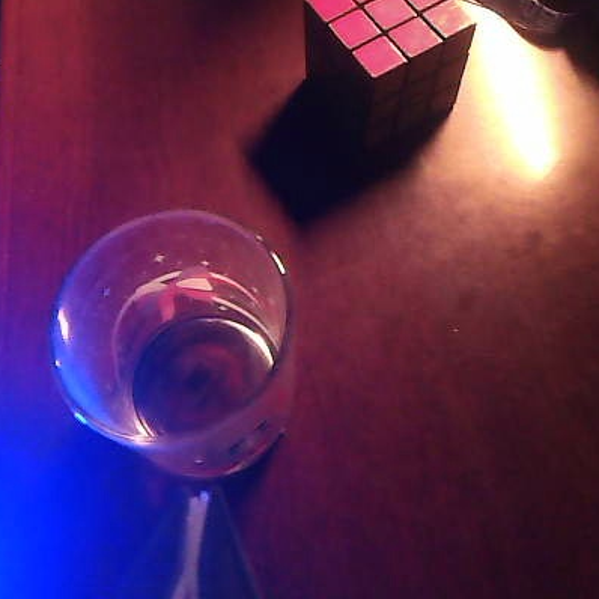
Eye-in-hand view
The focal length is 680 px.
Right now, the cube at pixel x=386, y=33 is 10.1 inches from the gripper tips.
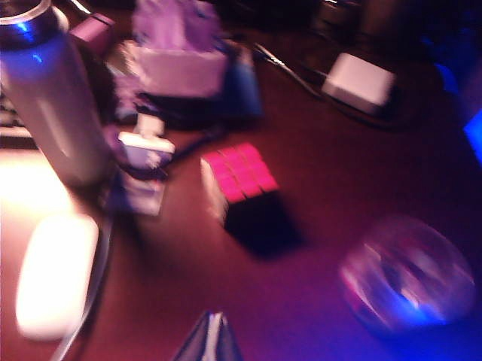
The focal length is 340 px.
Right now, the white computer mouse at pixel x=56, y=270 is 11.1 inches from the gripper tips.
